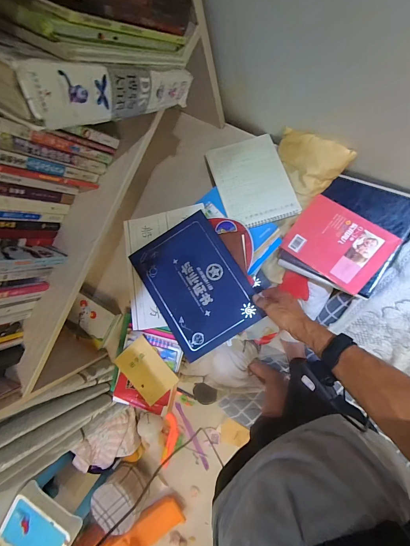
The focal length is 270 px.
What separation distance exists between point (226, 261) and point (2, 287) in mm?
469

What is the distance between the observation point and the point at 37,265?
0.51m

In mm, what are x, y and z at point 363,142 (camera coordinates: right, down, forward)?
(383, -314, 681)

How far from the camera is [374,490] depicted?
1.149 ft

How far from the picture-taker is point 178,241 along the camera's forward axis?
70.5cm

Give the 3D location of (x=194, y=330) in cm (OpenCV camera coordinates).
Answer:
(-2.7, 14.5, 66.9)

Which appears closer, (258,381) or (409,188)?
(409,188)

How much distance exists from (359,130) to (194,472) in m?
2.03

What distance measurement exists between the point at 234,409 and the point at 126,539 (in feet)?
3.99

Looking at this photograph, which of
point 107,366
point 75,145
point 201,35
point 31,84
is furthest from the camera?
point 107,366

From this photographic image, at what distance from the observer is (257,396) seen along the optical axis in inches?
47.73

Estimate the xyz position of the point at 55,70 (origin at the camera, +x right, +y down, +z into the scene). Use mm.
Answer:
(-149, -200, 273)

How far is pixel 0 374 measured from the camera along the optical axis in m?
0.54

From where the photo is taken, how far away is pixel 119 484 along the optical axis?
1.50 meters

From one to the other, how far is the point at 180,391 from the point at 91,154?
63.96 inches

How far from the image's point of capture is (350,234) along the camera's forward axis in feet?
2.37

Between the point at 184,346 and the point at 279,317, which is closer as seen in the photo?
the point at 279,317

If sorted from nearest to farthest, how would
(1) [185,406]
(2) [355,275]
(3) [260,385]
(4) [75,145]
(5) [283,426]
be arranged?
(4) [75,145], (5) [283,426], (2) [355,275], (3) [260,385], (1) [185,406]

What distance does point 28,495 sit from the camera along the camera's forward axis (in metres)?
1.34

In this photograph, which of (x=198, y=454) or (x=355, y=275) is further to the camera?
(x=198, y=454)

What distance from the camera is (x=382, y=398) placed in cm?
34.7

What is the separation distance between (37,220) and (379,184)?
799 millimetres

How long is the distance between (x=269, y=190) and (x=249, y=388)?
905 millimetres
